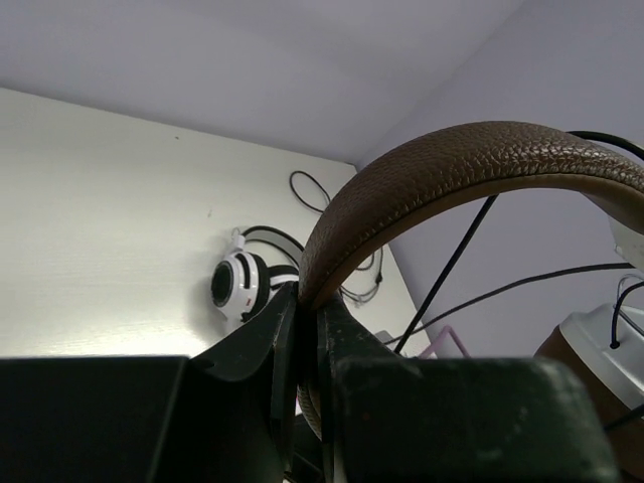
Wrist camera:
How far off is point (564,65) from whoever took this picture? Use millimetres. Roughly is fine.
approximately 693 mm

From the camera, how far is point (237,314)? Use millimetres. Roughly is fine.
approximately 541 mm

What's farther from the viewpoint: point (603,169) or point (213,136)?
point (213,136)

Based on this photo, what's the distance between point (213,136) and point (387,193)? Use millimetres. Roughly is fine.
approximately 731 mm

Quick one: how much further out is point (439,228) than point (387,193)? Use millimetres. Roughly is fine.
approximately 769 mm

